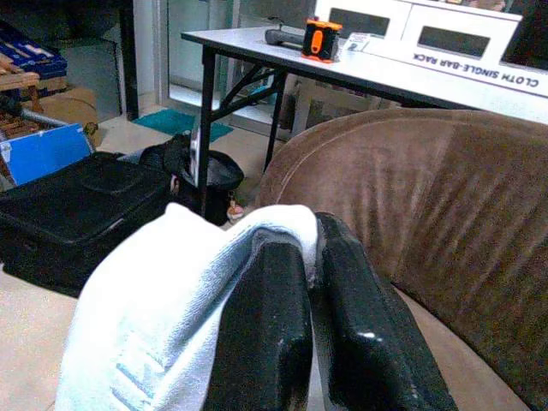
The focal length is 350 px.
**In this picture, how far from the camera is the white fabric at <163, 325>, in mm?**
around 95 millimeters

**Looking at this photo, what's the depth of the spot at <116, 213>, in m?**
around 1.024 meters

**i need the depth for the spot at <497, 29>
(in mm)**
around 1251 millimeters

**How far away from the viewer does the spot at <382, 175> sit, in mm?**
around 679 millimeters

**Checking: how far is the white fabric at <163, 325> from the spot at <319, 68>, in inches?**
around 32.8 inches

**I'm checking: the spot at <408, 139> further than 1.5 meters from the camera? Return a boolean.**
false

